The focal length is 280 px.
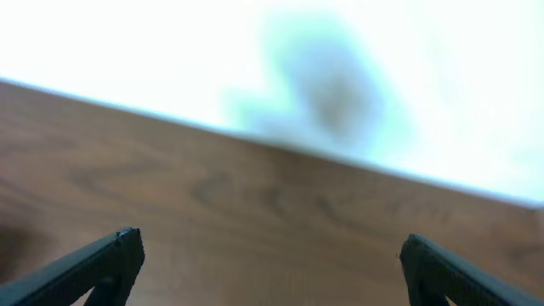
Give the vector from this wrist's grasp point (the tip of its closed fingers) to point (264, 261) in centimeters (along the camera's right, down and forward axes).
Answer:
(-0.6, 10.0, 24.5)

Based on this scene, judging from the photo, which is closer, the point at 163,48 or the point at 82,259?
the point at 82,259

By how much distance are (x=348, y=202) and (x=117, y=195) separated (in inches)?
12.02

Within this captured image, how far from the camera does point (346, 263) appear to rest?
0.361 m

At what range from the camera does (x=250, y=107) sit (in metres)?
0.341

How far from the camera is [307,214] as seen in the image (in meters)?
0.377

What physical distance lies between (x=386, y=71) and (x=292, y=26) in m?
0.100

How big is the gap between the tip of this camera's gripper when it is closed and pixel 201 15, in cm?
20.8

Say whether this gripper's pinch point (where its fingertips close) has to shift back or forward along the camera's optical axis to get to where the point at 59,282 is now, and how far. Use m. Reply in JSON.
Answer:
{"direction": "back", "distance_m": 0.032}

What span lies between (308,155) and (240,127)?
10.9cm

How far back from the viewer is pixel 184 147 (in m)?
0.377

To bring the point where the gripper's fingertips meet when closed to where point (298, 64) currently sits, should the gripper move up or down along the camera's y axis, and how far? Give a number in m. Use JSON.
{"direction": "up", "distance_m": 0.119}

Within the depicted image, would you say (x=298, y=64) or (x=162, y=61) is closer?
(x=298, y=64)

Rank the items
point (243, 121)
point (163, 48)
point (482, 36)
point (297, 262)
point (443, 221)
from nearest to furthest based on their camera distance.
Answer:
1. point (482, 36)
2. point (163, 48)
3. point (297, 262)
4. point (243, 121)
5. point (443, 221)

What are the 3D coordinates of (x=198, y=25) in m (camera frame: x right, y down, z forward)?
(-0.062, -0.110, 0.239)

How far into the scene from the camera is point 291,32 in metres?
0.233

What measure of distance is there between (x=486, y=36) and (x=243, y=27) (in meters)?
0.193

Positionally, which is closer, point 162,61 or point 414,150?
point 162,61

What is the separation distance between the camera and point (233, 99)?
33.1 centimetres

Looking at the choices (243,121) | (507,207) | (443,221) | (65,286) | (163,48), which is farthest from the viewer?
(507,207)

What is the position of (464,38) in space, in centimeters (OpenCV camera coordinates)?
(15.4, -9.0, 21.6)

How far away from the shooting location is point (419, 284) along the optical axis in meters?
0.084

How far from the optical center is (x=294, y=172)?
0.399 meters

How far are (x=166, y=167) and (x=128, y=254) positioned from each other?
28.4 cm

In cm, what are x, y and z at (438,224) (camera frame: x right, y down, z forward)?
(25.7, 11.1, 41.7)

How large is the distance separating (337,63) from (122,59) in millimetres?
223

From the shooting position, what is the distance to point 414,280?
8.7cm
